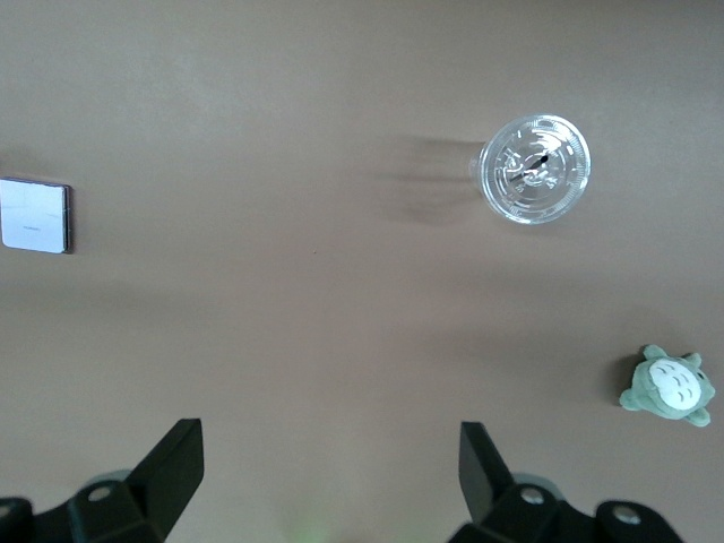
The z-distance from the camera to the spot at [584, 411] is 61.1 centimetres.
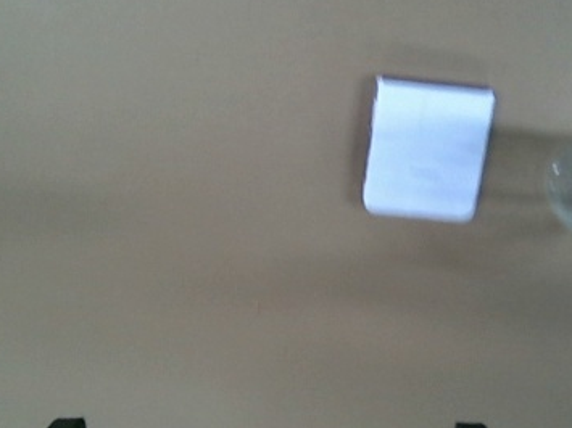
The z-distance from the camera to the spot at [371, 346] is 45.4 centimetres.
